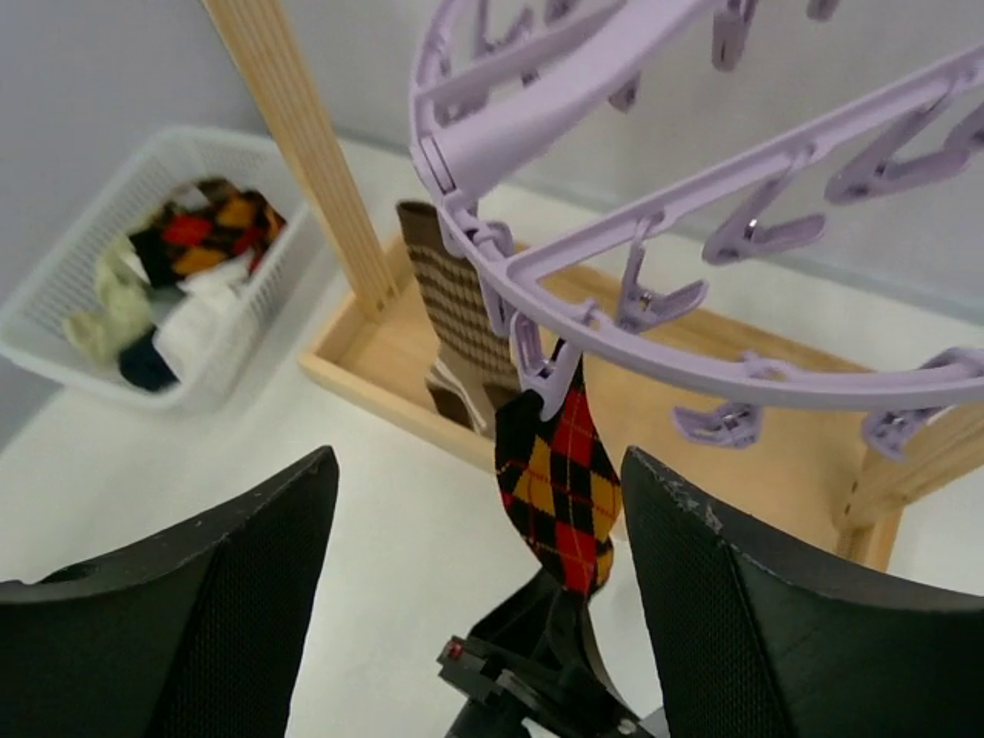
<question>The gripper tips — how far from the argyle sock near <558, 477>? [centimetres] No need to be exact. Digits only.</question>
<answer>16</answer>
